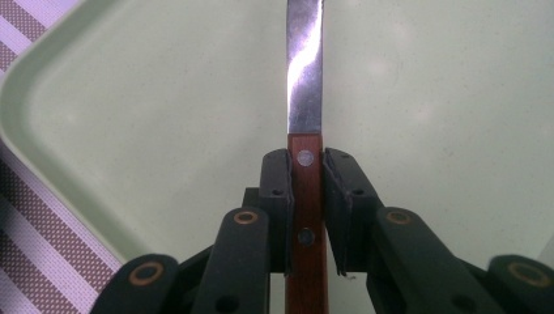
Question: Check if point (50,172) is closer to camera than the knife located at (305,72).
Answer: No.

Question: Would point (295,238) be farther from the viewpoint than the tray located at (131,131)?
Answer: No.

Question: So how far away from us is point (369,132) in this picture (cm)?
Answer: Its depth is about 14 centimetres.

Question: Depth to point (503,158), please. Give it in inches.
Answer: About 5 inches.

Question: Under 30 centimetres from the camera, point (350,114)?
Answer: Yes.

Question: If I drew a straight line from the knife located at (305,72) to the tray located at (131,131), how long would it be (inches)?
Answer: Straight line: 4 inches.

